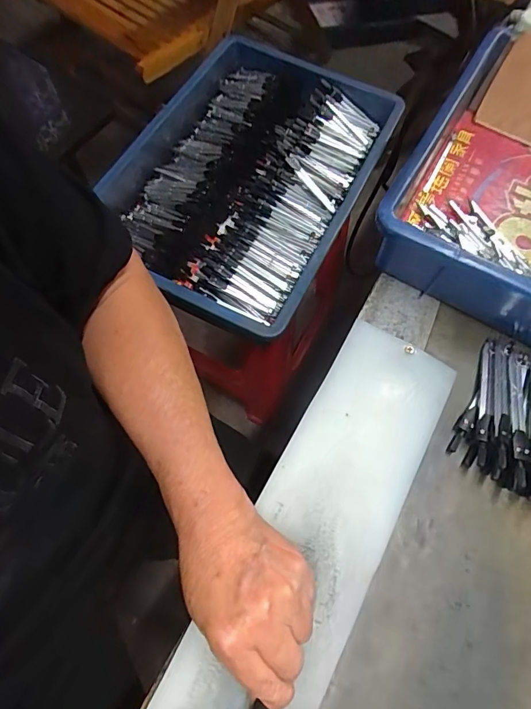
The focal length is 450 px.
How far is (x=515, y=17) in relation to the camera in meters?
0.48

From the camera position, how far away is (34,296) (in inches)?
9.28

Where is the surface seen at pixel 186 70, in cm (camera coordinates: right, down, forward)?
(-17.8, -63.9, 100.7)

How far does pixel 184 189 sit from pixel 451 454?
0.45m

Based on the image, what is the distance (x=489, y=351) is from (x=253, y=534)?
245mm

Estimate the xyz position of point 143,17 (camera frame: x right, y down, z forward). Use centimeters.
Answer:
(-25.2, -69.6, 92.4)

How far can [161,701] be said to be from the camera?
275 mm

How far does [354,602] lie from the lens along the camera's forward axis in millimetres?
298

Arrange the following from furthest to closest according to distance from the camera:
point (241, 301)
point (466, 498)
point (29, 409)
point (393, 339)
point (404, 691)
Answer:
point (241, 301) → point (393, 339) → point (466, 498) → point (404, 691) → point (29, 409)

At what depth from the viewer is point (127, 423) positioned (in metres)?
0.31

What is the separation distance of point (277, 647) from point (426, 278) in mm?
291

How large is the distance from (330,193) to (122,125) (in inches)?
32.24

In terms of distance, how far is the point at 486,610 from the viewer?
0.31 m

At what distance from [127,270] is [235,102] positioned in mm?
424

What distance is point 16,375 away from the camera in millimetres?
226

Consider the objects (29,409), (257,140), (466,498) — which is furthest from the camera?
(257,140)

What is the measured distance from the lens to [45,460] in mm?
249

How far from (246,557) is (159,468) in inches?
3.11

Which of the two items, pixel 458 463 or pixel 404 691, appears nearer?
pixel 404 691

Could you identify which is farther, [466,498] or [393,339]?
[393,339]

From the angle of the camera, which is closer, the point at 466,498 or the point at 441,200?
the point at 466,498

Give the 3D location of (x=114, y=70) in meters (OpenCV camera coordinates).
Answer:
(-0.375, -0.703, 1.108)

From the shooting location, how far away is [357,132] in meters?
0.63
